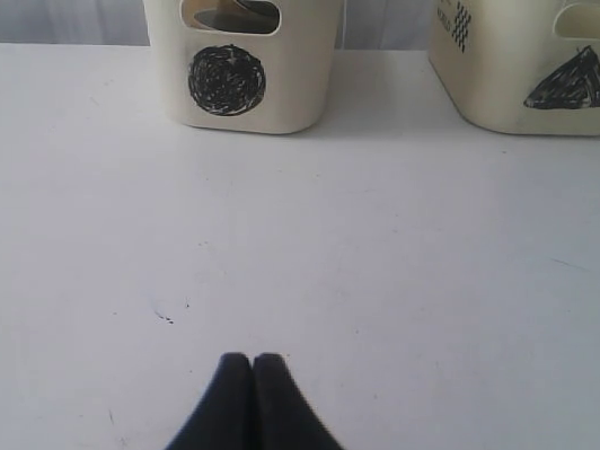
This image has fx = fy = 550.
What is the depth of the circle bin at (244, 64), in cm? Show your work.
Real span ≈ 14.8 cm
Edge pixels: (157, 67), (329, 67)
Span in the image = 329 - 157 = 172 px
Distance = focal length * real span / span in the image = 550 * 14.8 / 172 = 47.3 cm
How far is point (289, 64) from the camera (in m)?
0.453
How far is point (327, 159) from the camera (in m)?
0.478
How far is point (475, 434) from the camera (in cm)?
27.1
